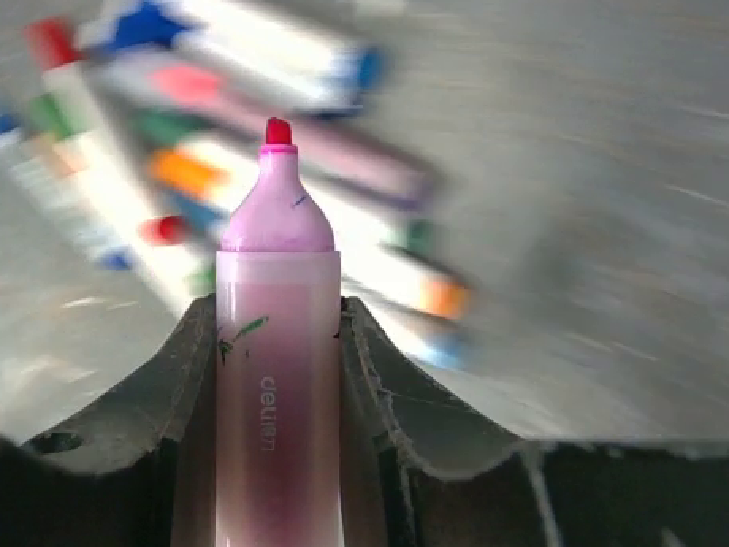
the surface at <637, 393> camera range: 20.1 cm
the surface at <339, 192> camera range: 22.2 cm
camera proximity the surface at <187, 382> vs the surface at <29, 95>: the surface at <187, 382>
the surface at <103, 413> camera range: 8.3 cm
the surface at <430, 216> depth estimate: 22.0 cm
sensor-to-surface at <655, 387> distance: 19.9 cm
